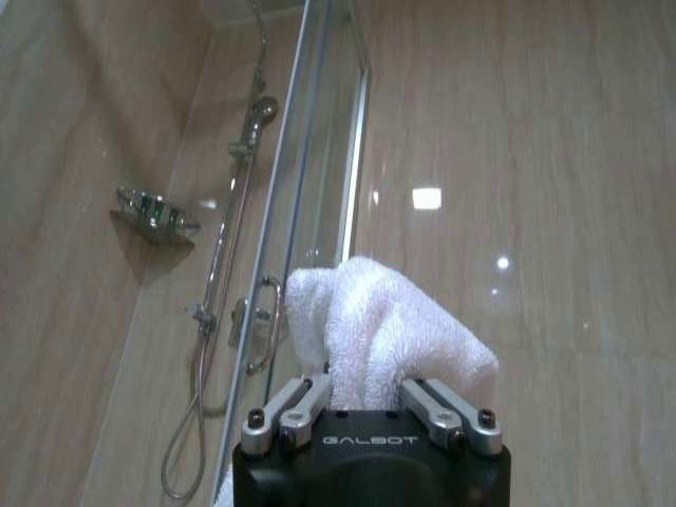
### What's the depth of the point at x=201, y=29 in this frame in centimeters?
About 174.2 centimeters.

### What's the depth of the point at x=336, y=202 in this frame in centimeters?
About 116.8 centimeters.

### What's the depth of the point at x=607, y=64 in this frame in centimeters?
About 117.8 centimeters.

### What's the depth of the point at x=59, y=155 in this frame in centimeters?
About 110.3 centimeters.

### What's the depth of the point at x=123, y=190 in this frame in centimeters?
About 130.9 centimeters.

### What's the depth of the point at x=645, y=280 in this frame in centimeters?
About 95.0 centimeters.

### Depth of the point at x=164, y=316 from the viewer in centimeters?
About 132.7 centimeters.

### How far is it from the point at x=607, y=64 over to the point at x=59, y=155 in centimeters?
About 186.4 centimeters.

